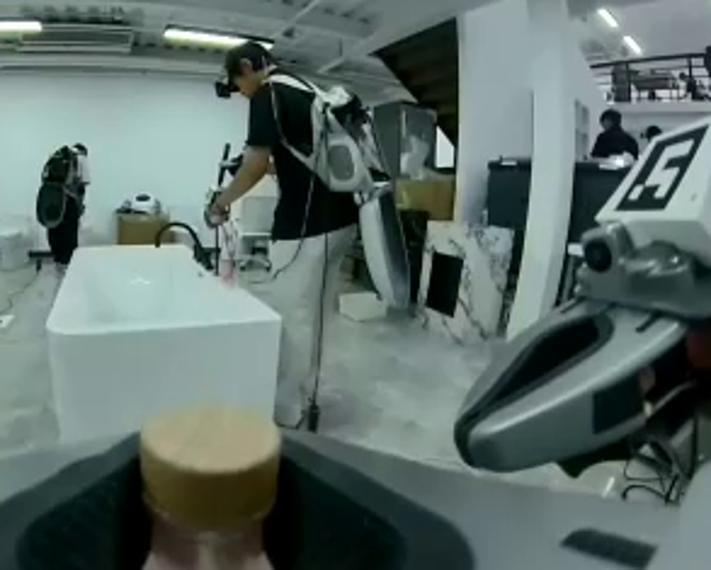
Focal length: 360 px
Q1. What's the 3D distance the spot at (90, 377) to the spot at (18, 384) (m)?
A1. approx. 0.89 meters

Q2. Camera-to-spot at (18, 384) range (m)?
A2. approx. 1.18 meters

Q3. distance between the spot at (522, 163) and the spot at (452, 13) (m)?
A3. approx. 1.42 meters

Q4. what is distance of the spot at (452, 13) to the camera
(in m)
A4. approx. 2.90 meters

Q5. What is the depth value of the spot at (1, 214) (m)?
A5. approx. 2.77 meters

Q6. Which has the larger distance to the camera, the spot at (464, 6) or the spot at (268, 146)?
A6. the spot at (464, 6)

